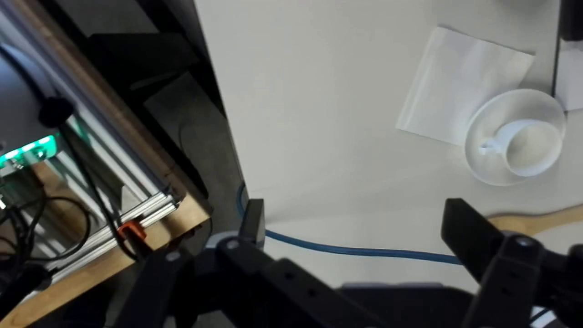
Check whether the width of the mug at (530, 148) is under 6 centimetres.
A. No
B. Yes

A

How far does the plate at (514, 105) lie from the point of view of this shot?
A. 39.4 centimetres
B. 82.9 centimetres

A

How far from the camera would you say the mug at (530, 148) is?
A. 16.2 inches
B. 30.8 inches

A

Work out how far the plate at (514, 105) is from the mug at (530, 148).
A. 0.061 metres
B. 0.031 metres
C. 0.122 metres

A

